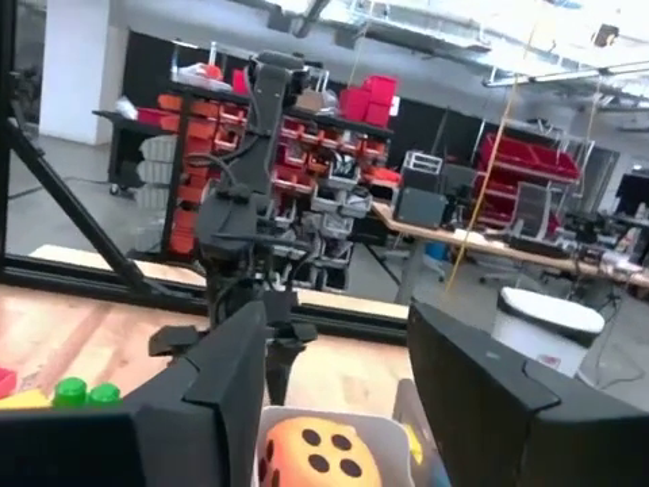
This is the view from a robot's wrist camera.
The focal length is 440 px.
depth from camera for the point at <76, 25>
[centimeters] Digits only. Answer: 448.9
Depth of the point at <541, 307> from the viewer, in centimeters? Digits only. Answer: 209.2
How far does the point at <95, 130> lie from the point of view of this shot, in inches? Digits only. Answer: 186.6
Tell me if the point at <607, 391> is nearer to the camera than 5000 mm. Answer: yes
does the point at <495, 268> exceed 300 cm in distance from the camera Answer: yes
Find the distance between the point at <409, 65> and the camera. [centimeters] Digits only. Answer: 498.9
